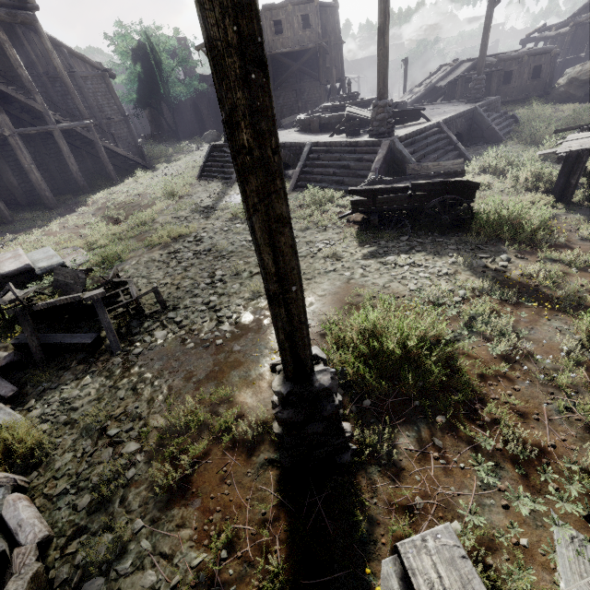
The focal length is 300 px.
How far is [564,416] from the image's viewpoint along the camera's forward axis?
3355 mm

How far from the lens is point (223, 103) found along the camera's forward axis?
152 cm

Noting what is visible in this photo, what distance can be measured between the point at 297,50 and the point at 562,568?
33189 millimetres

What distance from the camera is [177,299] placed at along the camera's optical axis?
6691 millimetres

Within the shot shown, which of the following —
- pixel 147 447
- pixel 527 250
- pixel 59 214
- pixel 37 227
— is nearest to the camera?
pixel 147 447

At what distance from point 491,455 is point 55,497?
493cm

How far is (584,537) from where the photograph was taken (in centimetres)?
252

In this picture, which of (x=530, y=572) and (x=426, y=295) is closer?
(x=530, y=572)

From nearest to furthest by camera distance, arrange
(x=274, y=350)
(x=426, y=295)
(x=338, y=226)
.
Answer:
(x=274, y=350), (x=426, y=295), (x=338, y=226)

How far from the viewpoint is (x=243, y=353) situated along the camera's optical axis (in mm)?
4945

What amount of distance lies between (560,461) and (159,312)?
6.64m

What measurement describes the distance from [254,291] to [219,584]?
15.0ft

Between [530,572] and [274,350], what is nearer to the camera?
[530,572]

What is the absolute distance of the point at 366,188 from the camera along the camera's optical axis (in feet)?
24.9

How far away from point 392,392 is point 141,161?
2543cm

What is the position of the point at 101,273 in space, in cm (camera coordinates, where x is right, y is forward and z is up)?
(-546, 834, 61)

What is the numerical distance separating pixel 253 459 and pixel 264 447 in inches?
6.8

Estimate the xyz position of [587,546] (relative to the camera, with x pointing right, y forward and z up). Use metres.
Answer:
(2.45, 2.47, -2.10)

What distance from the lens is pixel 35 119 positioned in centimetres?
1786

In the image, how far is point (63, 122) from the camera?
17.5 metres

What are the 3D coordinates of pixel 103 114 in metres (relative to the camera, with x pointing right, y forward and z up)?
(-14.16, 21.84, 13.35)

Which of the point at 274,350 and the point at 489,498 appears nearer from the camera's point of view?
the point at 489,498

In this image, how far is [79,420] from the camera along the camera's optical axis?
415cm
